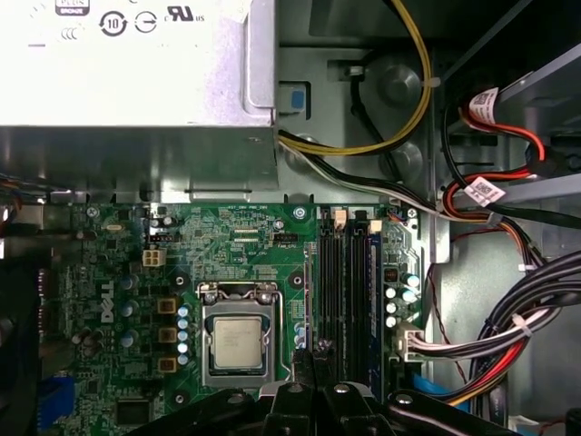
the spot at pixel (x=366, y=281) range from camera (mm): 225
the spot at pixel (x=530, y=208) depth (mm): 176
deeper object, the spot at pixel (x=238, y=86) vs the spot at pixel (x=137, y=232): spot at pixel (x=137, y=232)
